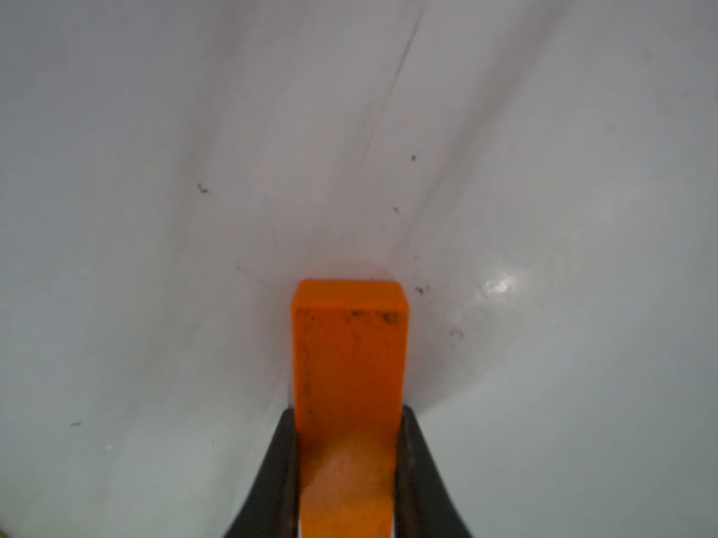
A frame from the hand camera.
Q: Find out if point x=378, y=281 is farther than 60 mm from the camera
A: Yes
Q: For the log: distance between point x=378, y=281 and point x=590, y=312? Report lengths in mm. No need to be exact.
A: 60
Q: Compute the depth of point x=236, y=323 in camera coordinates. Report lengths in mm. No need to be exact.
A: 88
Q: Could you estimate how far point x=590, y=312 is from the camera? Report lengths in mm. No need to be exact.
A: 88
